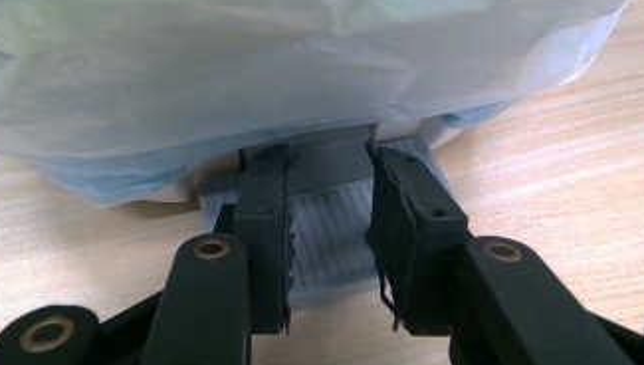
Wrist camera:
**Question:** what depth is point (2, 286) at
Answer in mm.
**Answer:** 123 millimetres

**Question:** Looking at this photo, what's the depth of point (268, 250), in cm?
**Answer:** 7.6 centimetres

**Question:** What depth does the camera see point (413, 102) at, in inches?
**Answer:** 3.5 inches

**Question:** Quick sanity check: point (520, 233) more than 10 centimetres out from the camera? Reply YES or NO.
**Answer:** YES

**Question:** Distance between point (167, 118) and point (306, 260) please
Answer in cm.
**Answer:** 5.1 centimetres

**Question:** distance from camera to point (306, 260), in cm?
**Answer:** 10.8 centimetres

